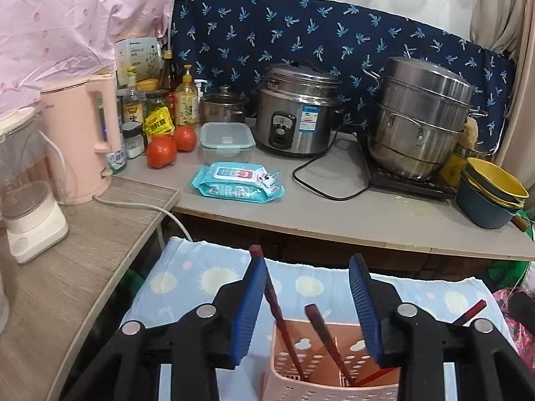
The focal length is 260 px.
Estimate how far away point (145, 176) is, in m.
0.56
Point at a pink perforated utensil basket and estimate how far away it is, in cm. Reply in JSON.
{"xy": [327, 397], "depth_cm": 17.8}
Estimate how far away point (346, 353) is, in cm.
24.4
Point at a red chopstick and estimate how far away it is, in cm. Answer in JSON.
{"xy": [287, 337], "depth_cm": 21.0}
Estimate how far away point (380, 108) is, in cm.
67.8
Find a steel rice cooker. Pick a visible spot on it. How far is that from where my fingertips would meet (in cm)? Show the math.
Where the fingertips would meet: pixel (305, 260), depth ≈ 13.1 cm
Steel rice cooker: pixel (299, 103), depth ≈ 68.5 cm
Forward = object depth − fingertip depth = 68.5 − 13.1 = 55.4 cm
Right of the fingertips ≈ -1.8 cm
Down from the fingertips ≈ -27.6 cm
Distance = √(forward² + right² + down²) = √(55.4² + (-1.8)² + (-27.6)²) = 61.9 cm
